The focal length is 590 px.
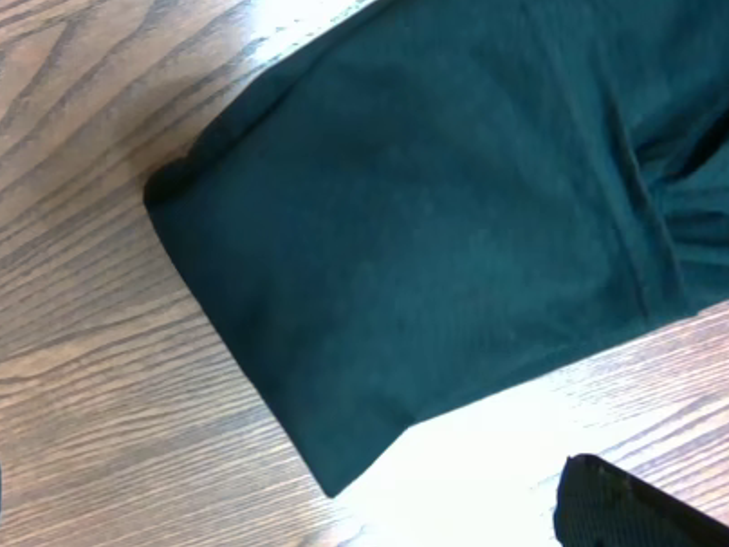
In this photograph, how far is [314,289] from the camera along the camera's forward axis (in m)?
0.27

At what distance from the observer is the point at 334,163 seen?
250 millimetres

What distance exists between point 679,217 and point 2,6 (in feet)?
0.98

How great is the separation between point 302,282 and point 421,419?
100 mm

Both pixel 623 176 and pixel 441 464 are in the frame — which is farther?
pixel 441 464

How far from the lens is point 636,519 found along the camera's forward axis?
0.08 meters

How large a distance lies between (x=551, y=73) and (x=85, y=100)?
191mm

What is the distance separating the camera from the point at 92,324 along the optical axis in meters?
0.26

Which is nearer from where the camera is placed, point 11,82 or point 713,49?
point 11,82

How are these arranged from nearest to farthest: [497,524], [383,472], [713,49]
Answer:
[713,49] → [383,472] → [497,524]

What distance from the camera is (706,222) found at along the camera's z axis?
286mm

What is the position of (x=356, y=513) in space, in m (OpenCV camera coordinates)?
(-0.005, 0.133, 0.327)

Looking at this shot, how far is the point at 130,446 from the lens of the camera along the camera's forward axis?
0.28m

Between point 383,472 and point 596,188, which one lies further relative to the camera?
point 383,472

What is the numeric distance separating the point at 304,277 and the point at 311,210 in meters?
0.03

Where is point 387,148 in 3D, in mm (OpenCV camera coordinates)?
(9, -53, 252)

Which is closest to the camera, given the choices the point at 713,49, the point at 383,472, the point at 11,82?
the point at 11,82

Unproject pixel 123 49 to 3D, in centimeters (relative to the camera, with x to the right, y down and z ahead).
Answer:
(-9.4, -8.8, 21.8)

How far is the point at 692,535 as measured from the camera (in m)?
0.07

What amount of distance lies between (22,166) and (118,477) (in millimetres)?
164

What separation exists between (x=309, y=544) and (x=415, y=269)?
6.78 inches

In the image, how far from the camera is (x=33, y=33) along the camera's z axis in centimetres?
20.9

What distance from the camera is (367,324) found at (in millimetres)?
281
